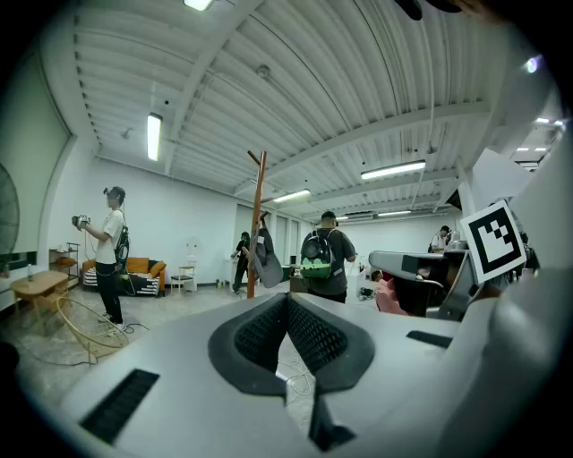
**Question:** How far into the scene is the spot at (280, 158), counting from the camera?
**Answer:** Roughly 293 centimetres

**Question:** So how far is the spot at (371, 232) from the spot at (292, 128)?
**Answer:** Roughly 565 centimetres

**Question:** The spot at (306, 116) is how far from the camera?
**Answer:** Roughly 179 centimetres

**Question:** From the spot at (175, 293), how far is the spot at (220, 267)?
**Answer:** Roughly 181 centimetres

**Question:** How much farther from the viewer is the spot at (220, 267) than the spot at (292, 128)?
**Answer:** Roughly 240 centimetres

**Question:** At what distance from the camera does the spot at (240, 165) appear?
**Answer:** Roughly 323 centimetres

**Question:** Could you estimate how far the spot at (371, 232) is from the camera?
**Answer:** Roughly 572 centimetres

**Question:** Estimate the distance from the camera to the spot at (175, 293).
**Answer:** Roughly 276 centimetres

